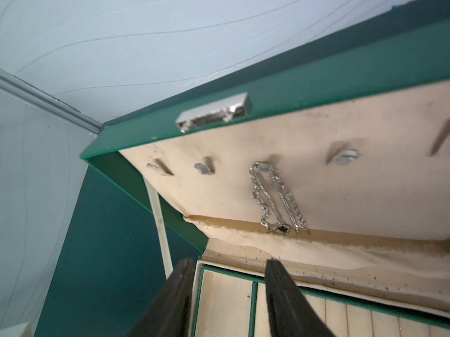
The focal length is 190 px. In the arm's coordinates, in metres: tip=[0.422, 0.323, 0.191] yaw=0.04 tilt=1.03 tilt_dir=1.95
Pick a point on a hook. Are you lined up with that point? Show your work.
Hook: at (266, 167)
Spot straight below the gripper: (281, 272)
Error right in the picture ≈ 0.023 m, after correcting for the viewing angle (in raw pixels, the point is left of the landing spot)
Error up in the picture ≈ 0.057 m
Picture right, in the arm's axes = (cos(yaw), sin(yaw)) = (cos(0.04), sin(0.04)) = (0.999, 0.040)
Picture up, in the arm's axes = (-sin(yaw), cos(yaw)) = (-0.040, 0.999)
Move = error right × picture right + error up × picture up = 0.023 × (0.999, 0.040) + 0.057 × (-0.040, 0.999) = (0.021, 0.058) m
New position = tip + move = (0.422, 0.323) + (0.021, 0.058) = (0.443, 0.381) m
Distance to move = √(0.021² + 0.058²) = 0.062 m
Lined up (within 0.02 m)? 0.062 ≥ 0.02, so no
